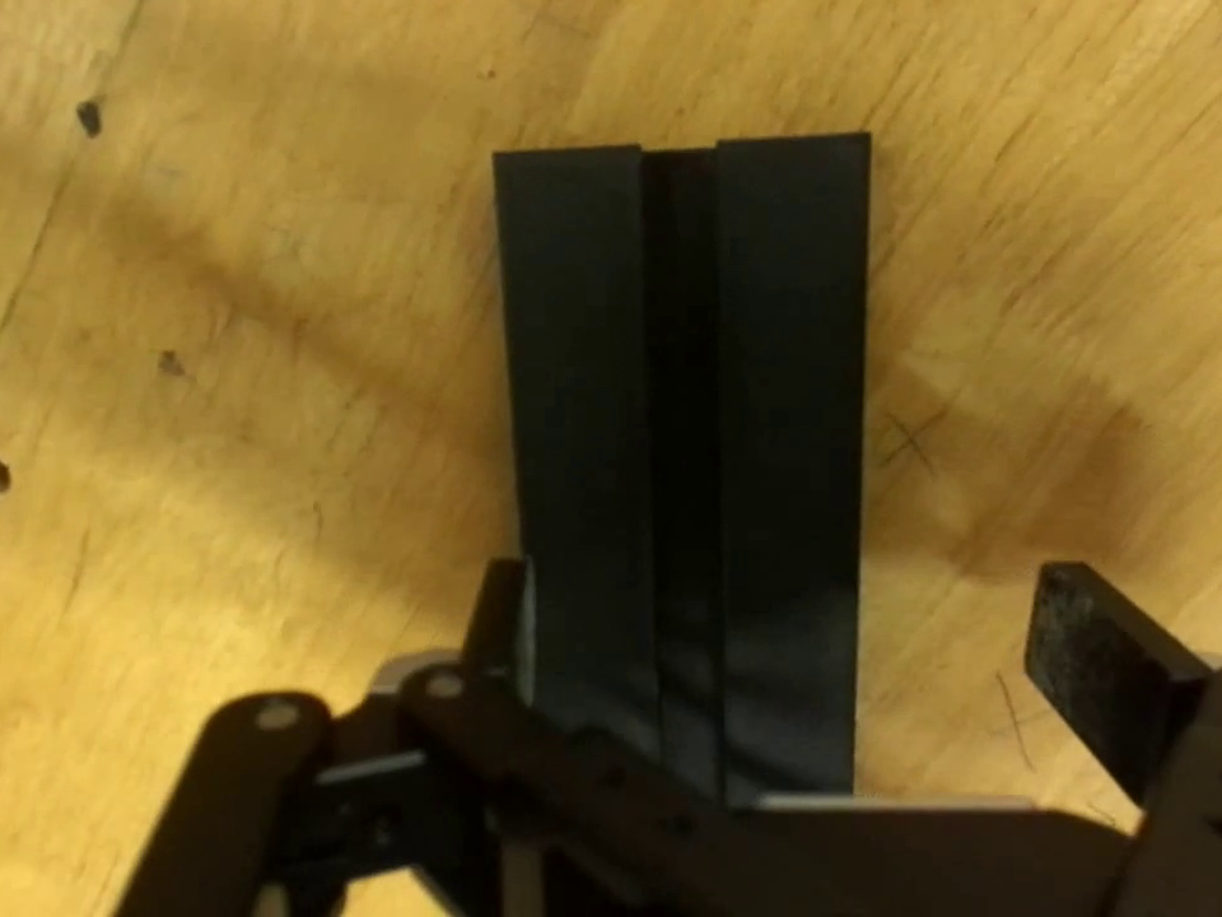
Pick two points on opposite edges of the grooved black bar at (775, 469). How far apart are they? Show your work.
Real size ~ 2.5 cm
Opposite edges: (721, 469), (861, 469)
Size in the image = 861 - 721 = 140 px
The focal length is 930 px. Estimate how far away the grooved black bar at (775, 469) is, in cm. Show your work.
Distance from the camera = focal length * real size / size in the image = 930 * 2.5 / 140 = 16.6 cm
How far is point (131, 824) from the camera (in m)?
0.216
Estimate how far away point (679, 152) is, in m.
0.166
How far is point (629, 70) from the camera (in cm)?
16.8
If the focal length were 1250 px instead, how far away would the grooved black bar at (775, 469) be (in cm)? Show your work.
Distance from the camera = focal length * real size / size in the image = 1250 * 2.5 / 140 = 22.3 cm
